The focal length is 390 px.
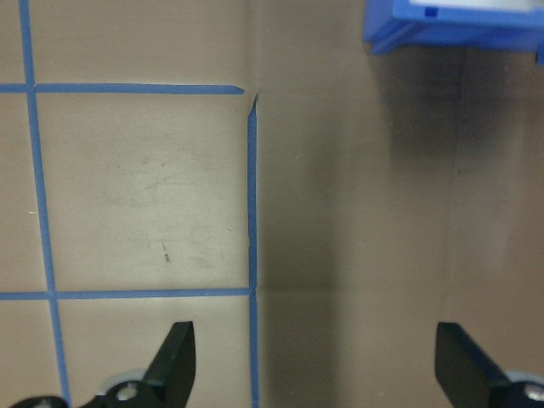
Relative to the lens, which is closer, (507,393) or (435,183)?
(507,393)

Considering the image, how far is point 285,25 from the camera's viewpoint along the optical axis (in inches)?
15.57

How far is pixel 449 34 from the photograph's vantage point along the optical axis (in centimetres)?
33.8

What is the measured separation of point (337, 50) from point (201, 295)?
301mm

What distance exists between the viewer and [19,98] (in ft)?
1.302

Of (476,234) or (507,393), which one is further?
(476,234)

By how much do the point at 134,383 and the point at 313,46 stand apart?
36.9 cm

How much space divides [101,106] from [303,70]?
0.209 meters

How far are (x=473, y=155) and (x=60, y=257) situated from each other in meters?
0.462

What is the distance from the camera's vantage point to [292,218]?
430 millimetres

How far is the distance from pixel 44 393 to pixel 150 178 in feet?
0.934

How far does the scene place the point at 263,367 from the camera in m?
0.459

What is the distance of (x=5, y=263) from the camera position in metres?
0.425

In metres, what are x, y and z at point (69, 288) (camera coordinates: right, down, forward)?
(-0.227, 0.093, 0.433)

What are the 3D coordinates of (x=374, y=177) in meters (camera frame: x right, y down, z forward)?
(0.107, -0.029, 0.426)

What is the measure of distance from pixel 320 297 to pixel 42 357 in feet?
1.061

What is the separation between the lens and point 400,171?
1.398 ft

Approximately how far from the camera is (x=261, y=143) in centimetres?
41.5

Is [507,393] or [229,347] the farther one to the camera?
[229,347]

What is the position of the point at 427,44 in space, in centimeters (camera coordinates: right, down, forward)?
(15.3, -16.1, 39.5)

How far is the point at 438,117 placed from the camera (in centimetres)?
41.8
